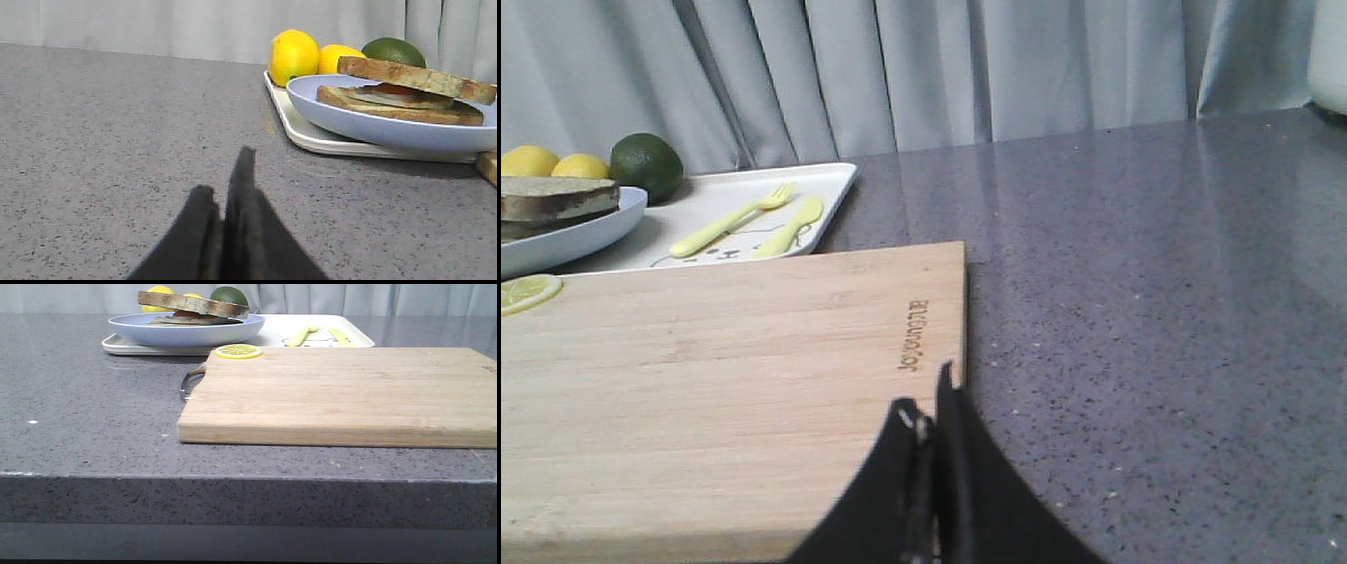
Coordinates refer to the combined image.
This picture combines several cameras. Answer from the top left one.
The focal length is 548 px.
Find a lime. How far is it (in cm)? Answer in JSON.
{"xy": [394, 52], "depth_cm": 66.5}
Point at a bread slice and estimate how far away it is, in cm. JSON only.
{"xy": [417, 78], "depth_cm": 48.9}
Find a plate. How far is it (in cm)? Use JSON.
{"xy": [411, 128], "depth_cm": 43.2}
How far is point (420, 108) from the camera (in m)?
0.500
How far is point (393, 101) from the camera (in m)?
0.505
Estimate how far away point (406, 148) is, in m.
0.446
